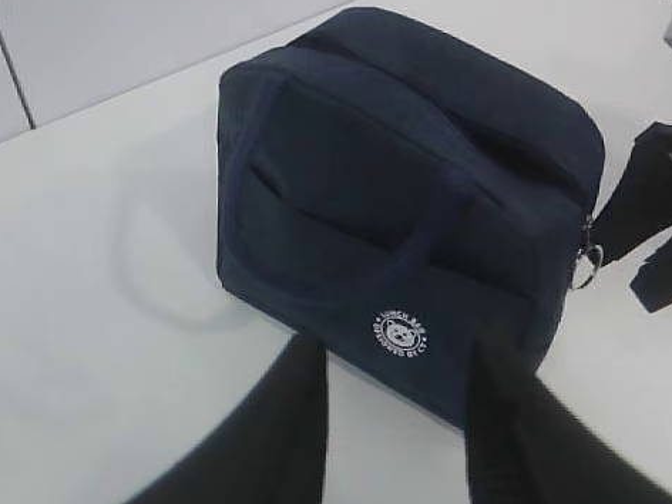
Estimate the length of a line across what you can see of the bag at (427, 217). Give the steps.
Physical span ≈ 19.9 cm
Opposite edges: (219, 113), (566, 287)
Span in pixels = √((566 - 219)² + (287 - 113)²) = 388 px
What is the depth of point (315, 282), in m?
0.401
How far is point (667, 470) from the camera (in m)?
0.431
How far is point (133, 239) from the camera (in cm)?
52.0
